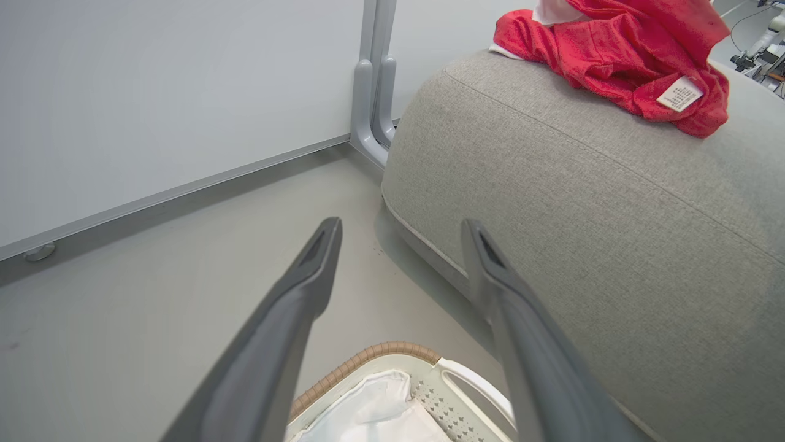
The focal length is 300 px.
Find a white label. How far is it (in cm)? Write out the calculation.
Location: (679, 96)
Edge pixels: (669, 107), (693, 83)
Size in the image = sqrt((693 - 669)**2 + (107 - 83)**2) = 34 px
True size ~ 3.1 cm
Depth = focal length * true size / size in the image = 300 * 3.1 / 34 = 27.4 cm
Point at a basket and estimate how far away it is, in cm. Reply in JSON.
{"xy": [464, 422], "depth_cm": 29.5}
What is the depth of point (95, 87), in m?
0.331
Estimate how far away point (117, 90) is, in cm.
34.9
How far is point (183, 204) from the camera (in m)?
0.548
